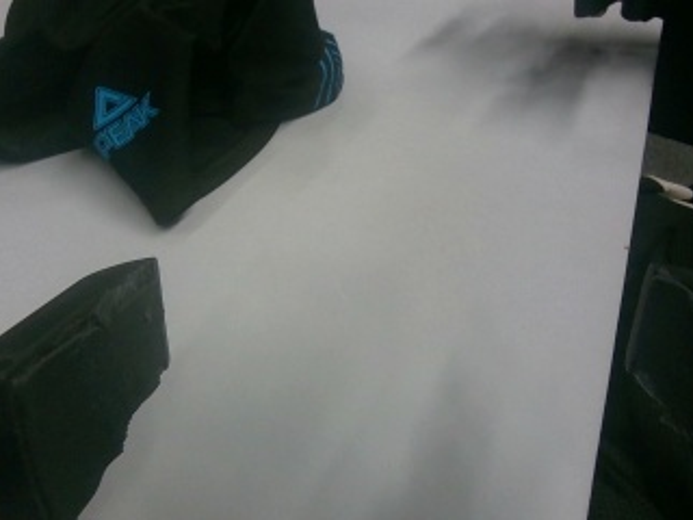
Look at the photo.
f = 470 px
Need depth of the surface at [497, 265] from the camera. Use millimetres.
211 mm.

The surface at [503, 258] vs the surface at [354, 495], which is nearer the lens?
The surface at [354, 495].

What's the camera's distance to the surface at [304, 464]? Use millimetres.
146 mm.

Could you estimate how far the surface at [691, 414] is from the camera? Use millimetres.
73 mm.

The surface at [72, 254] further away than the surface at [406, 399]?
Yep.

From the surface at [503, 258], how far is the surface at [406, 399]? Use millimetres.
87 mm.

